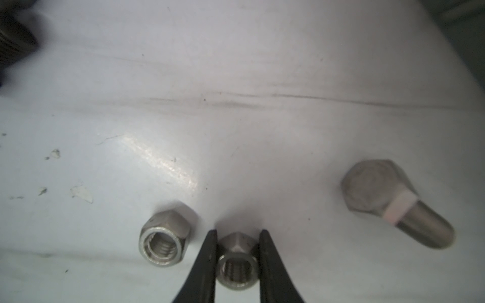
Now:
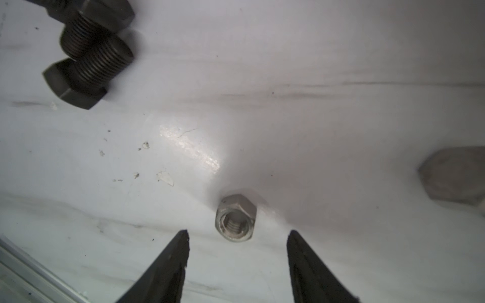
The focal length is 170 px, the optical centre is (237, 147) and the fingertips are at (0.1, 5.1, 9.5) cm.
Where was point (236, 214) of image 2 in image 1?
[164, 234]
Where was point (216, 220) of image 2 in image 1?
[140, 242]
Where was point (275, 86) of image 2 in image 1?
[207, 93]
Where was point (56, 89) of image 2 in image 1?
out of view
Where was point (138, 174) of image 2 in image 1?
[46, 189]
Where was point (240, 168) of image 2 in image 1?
[172, 181]
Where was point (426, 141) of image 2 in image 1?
[347, 154]
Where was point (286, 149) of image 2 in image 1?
[221, 161]
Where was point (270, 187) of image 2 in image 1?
[205, 202]
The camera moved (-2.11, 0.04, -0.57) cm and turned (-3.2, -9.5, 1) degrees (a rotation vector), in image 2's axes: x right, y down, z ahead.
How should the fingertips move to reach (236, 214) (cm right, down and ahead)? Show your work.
In image 1: (164, 234)
Lens distortion: small
Without the rotation = (164, 234) rotated by (3.2, 9.5, -1) degrees = (198, 219)
Shift in x = 198 - 236 = -38 px
Pixels from centre = 198 - 237 = -39 px
Depth = (focal length * move right - pixels from centre * move ahead) / shift = (170 * (-2.11) - (-39) * (-0.57)) / (-38) = (-358.7 - 22.23) / (-38) = -380.93 / (-38) = 10.0 cm
Right of the camera ~ -0.1 cm
Down from the camera ~ 3.7 cm
Offset = (right, down, depth) - fingertips = (-0.1, 3.7, 10.0) - (0.1, 5.1, 9.5) = (-0.2, -1.4, 0.5) cm
Is that point where the fingertips would close? maybe
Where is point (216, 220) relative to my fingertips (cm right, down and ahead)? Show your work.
In image 1: (140, 242)
Lens distortion: small
Without the rotation = (140, 242) rotated by (3.2, 9.5, -1) degrees = (178, 225)
Shift in x = 178 - 216 = -38 px
Pixels from centre = 178 - 237 = -59 px
Depth = (focal length * move right - pixels from centre * move ahead) / shift = (170 * (-2.11) - (-59) * (-0.57)) / (-38) = (-358.7 - 33.63) / (-38) = -392.33 / (-38) = 10.3 cm
Right of the camera ~ -1.3 cm
Down from the camera ~ 4.1 cm
Offset = (right, down, depth) - fingertips = (-1.3, 4.1, 10.3) - (0.1, 5.1, 9.5) = (-1.4, -1.0, 0.8) cm
Is that point where the fingertips would close? maybe
